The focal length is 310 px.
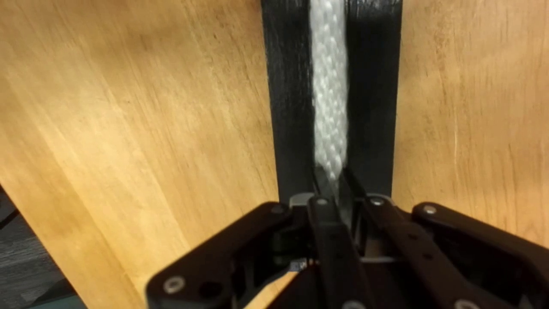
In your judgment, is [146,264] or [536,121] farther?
[146,264]

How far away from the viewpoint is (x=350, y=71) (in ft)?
0.523

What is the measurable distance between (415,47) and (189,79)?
0.517 feet

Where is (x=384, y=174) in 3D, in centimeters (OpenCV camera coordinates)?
(6.2, 1.0, 17.9)

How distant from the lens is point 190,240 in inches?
11.35

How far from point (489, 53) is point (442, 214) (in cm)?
14.6

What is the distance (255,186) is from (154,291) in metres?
0.181

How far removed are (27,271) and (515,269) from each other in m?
1.961

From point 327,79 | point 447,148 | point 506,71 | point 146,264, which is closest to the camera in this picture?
point 327,79

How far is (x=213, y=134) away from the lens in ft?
0.806

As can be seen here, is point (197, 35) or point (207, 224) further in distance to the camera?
point (207, 224)

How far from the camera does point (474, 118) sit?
8.70 inches

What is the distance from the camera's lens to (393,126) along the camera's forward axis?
16.8cm

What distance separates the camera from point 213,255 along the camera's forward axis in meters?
0.095

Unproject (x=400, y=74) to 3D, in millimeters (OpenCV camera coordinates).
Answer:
(85, -56, 214)

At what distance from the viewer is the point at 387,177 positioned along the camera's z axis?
0.180 m

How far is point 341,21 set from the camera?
15.0 centimetres

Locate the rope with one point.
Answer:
[330, 94]
